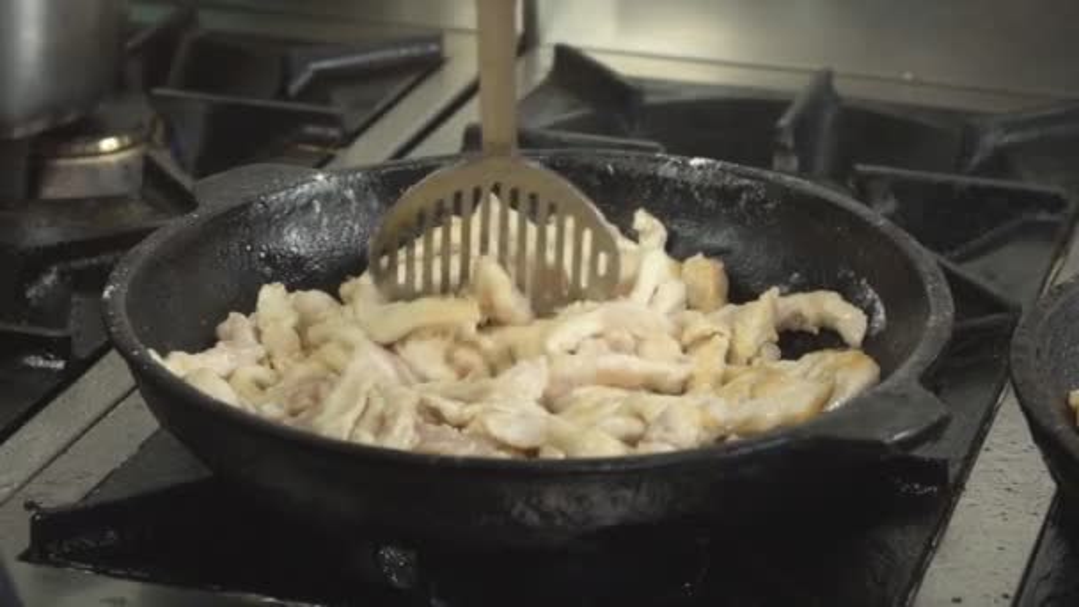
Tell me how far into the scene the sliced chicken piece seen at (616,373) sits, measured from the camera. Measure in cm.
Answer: 102.7 centimeters.
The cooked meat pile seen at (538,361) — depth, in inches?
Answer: 40.1 inches.
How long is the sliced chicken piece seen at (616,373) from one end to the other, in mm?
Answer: 57 millimeters.
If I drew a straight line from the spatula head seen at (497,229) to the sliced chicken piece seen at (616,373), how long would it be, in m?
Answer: 0.102 meters.
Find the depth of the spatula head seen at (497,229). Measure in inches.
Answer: 43.0 inches.
